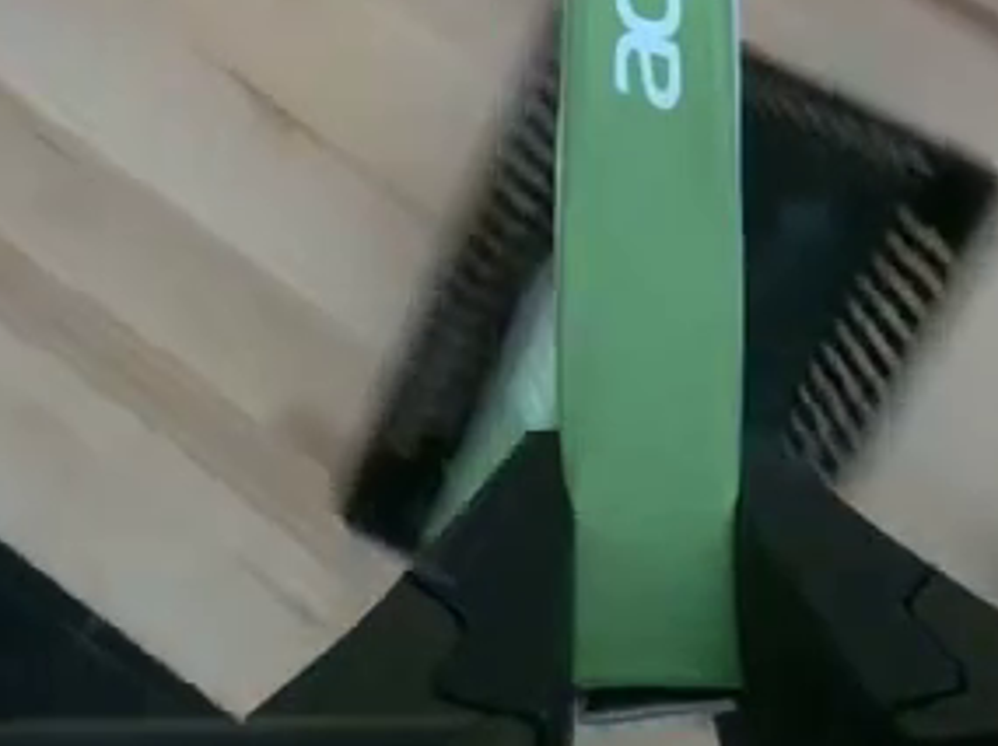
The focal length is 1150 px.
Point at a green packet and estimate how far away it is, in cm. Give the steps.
Position in the image: (649, 285)
Opposite edges: (561, 181), (739, 184)
Size in the image = √((739 − 561)² + (184 − 181)²) = 178 px
Physical size ≈ 1.5 cm
Distance = focal length × physical size ÷ size in the image = 1150 × 1.5 ÷ 178 = 9.7 cm
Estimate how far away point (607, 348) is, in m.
0.096
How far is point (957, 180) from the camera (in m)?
0.259
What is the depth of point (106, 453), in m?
0.381
